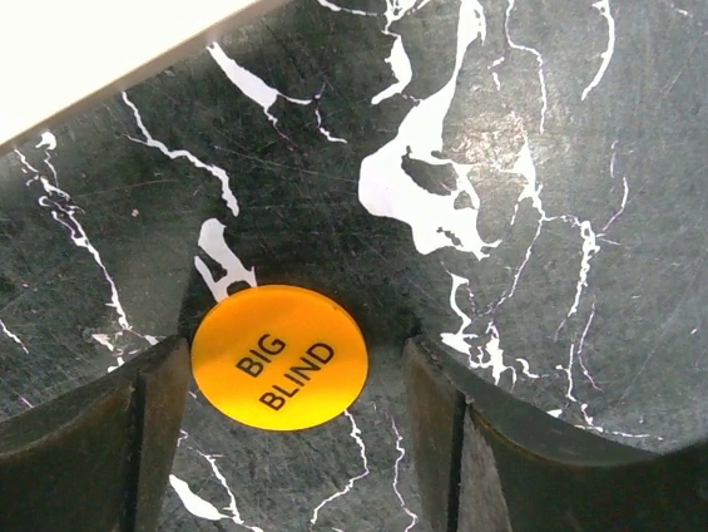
I'd like the distance from the camera to the point at (441, 397).
A. 0.20 meters
B. 0.10 meters
Answer: B. 0.10 meters
Distance between the point at (473, 211) and the point at (127, 196) please
A. 0.04 meters
B. 0.08 meters
Answer: B. 0.08 meters
Find the distance between the point at (154, 73) and the camera.
A. 0.07 meters
B. 0.10 meters
C. 0.24 meters
D. 0.16 meters
Answer: B. 0.10 meters
How much farther than the point at (65, 107) is the point at (283, 111) from the camera? I need it in m.
Answer: 0.02 meters
I'd like the distance from the camera to the point at (473, 211).
A. 0.13 meters
B. 0.22 meters
C. 0.37 meters
Answer: A. 0.13 meters
The point at (234, 57) is how far from the camera?
A. 0.11 meters
B. 0.22 meters
Answer: A. 0.11 meters
what is distance of the point at (127, 196) to the camera
A. 0.06 meters
B. 0.13 meters
C. 0.03 meters
Answer: B. 0.13 meters
Distance from the point at (283, 111) to the point at (154, 73)?
A. 0.06 meters
B. 0.01 meters
C. 0.03 meters
D. 0.13 meters
Answer: C. 0.03 meters
